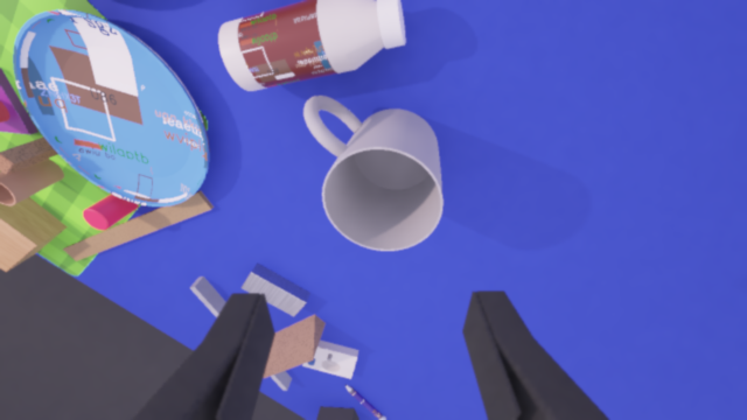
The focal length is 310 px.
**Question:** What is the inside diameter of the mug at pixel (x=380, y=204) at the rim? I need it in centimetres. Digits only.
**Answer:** 7.9

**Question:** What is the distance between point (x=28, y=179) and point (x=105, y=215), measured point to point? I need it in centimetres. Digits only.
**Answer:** 8.8

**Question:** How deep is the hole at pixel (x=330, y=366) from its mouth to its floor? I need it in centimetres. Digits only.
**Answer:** 1.0

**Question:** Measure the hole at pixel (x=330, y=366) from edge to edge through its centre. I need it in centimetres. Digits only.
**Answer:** 3.1

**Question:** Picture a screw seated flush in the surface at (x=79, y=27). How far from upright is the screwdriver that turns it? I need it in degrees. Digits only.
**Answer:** 24

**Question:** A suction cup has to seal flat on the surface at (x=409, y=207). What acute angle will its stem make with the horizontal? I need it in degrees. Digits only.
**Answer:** 1

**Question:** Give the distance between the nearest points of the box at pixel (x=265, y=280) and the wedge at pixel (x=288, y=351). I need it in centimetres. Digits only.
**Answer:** 2.4

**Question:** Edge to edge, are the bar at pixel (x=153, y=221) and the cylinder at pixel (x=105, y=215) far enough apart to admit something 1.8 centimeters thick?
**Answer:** No

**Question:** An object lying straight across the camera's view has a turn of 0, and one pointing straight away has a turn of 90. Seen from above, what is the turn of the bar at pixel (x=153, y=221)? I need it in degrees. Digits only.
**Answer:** 25

